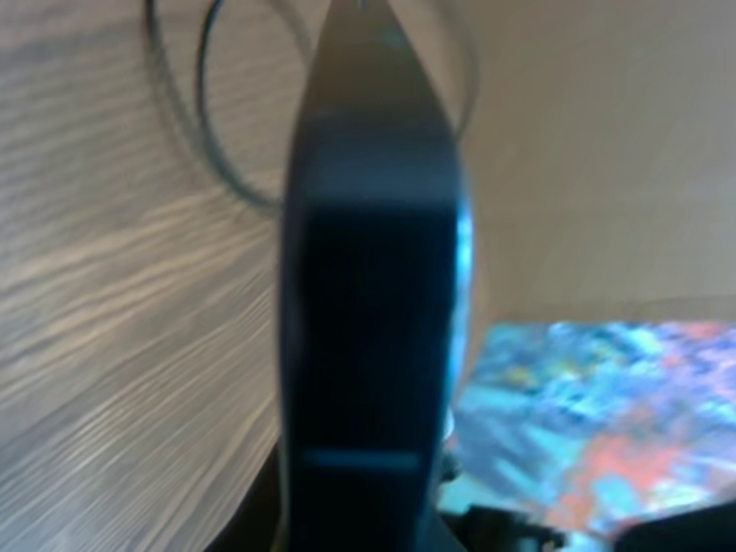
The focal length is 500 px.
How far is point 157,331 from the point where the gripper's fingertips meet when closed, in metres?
0.23

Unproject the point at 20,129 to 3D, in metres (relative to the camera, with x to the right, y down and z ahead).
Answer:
(-0.171, -0.072, 0.228)

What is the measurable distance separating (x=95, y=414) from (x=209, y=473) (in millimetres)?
98

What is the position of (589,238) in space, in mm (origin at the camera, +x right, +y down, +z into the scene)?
(365, -62, 866)

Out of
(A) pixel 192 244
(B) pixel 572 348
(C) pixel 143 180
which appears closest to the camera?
(C) pixel 143 180

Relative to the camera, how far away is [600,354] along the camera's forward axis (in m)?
0.95

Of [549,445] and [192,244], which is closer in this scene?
[192,244]

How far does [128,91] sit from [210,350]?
6.77 inches

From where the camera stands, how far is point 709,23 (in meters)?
0.70

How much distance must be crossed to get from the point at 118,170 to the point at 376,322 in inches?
10.91

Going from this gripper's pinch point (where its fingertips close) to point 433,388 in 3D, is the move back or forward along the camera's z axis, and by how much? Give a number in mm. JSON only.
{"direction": "back", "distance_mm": 42}

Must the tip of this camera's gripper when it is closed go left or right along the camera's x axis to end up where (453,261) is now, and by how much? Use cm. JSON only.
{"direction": "right", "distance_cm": 1.8}

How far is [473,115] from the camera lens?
87.4 centimetres

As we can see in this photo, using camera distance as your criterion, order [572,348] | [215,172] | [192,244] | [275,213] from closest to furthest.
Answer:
[192,244], [215,172], [275,213], [572,348]

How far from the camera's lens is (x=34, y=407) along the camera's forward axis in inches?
8.89

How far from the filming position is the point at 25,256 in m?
0.23

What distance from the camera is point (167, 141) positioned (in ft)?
1.02

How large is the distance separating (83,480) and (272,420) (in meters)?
0.16

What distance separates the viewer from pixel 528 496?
1.15m

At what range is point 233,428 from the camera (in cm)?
34.6

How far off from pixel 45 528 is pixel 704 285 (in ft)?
2.97

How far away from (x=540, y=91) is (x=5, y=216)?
2.580ft

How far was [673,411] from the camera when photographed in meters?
0.94

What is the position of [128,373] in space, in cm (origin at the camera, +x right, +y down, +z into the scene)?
(-13.8, 5.6, 27.3)

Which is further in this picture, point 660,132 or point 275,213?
point 660,132

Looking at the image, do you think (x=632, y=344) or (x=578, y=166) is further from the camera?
(x=632, y=344)

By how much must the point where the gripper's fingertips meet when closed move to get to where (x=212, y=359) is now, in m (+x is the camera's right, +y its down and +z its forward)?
(-0.097, 0.023, 0.238)
